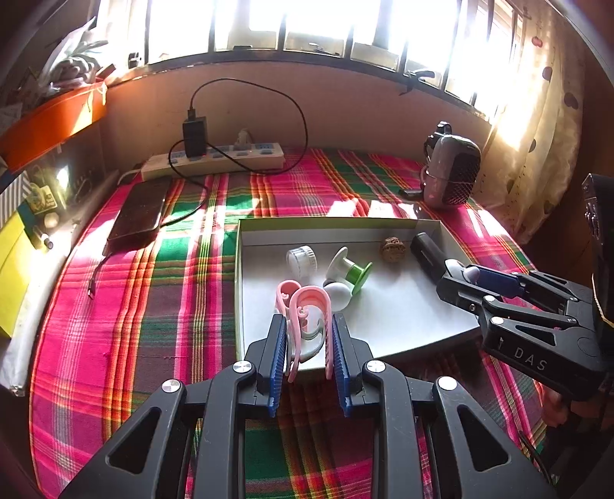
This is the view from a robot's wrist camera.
Input: Not the pixel distance, the real one: how far is the surface at (x=154, y=117) from the surface at (x=360, y=311), in cm?
Output: about 51.2 centimeters
Input: What distance separates the surface at (x=268, y=410) from the camera, in cm?
Output: about 6.3 centimeters
Input: Which is nearer to us in this shot, the surface at (x=233, y=289) or the surface at (x=322, y=243)?
Output: the surface at (x=233, y=289)
Input: Let me know the depth of the surface at (x=360, y=311). (in cm)
Output: about 20.1 centimeters
Input: Based on this photo, what's the distance between the surface at (x=246, y=283) and the surface at (x=489, y=258), in cm?
Output: about 34.9 centimeters
Input: depth of the surface at (x=154, y=117)
(in cm)
Output: about 34.2 centimeters
Input: ok so the surface at (x=489, y=258) and the surface at (x=246, y=283), which one is further away from the camera in this shot
Output: the surface at (x=489, y=258)
Input: Estimate the real-world distance between the surface at (x=322, y=243) and the surface at (x=233, y=289). (in cm)
Output: about 10.8 centimeters
